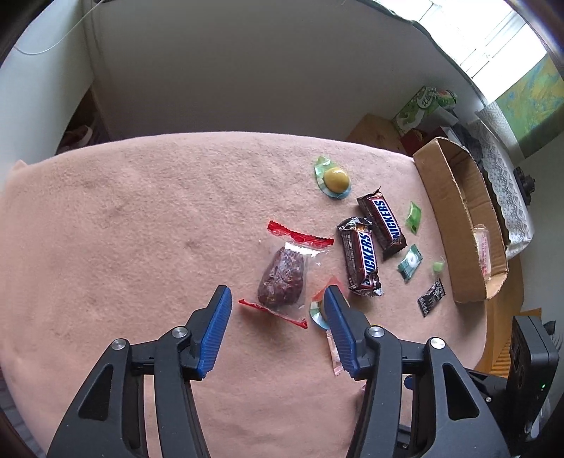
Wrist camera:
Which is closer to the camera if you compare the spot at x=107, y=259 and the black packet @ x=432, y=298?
The spot at x=107, y=259 is in front.
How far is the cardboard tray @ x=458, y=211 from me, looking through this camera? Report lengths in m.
Depth: 0.226 m.
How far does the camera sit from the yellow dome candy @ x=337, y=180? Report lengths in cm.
Somewhere near 21.7 cm.
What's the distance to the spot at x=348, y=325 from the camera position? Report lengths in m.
The camera is 0.081 m from the spot at x=348, y=325.
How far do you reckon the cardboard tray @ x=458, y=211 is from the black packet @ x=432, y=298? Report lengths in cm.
It's about 12.7 cm.
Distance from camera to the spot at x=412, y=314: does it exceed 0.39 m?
No
